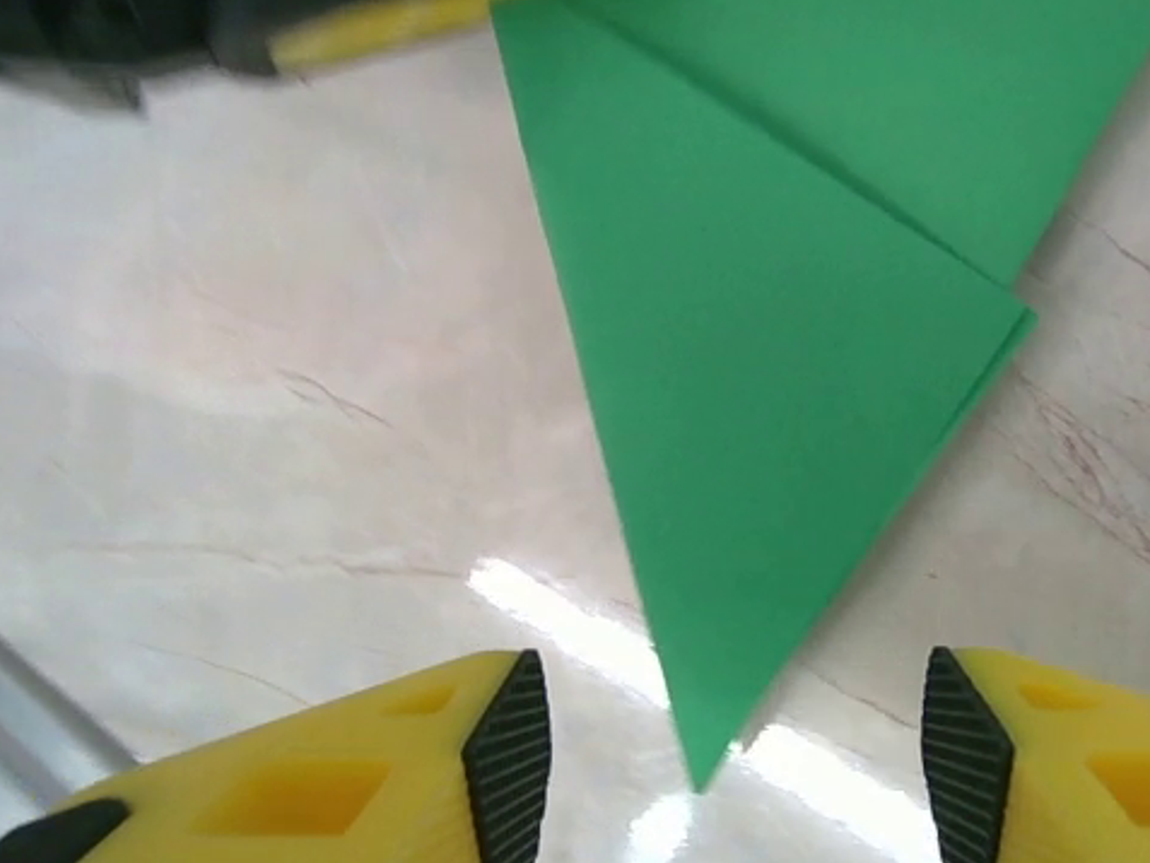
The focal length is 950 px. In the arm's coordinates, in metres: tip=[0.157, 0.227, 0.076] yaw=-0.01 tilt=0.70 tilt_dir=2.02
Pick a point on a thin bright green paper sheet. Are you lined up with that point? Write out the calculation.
Thin bright green paper sheet: pixel (808, 133)
Where the gripper would land if it went straight down: (878, 614)
Error right in the image ≈ -0.003 m
Error up in the image ≈ 0.074 m
Image right, in the arm's axes = (cos(yaw), sin(yaw)) = (cos(-0.01), sin(-0.01)) = (1.000, -0.010)
Image up, in the arm's axes = (-sin(yaw), cos(yaw)) = (0.010, 1.000)
Move = error right × image right + error up × image up = -0.003 × (1.000, -0.010) + 0.074 × (0.010, 1.000) = (-0.002, 0.074) m
New position = tip + move = (0.157, 0.227) + (-0.002, 0.074) = (0.155, 0.301) m
Length of the move = √((-0.002)² + 0.074²) = 0.074 m
Lined up (within 0.02 m)? 0.074 ≥ 0.02, so no
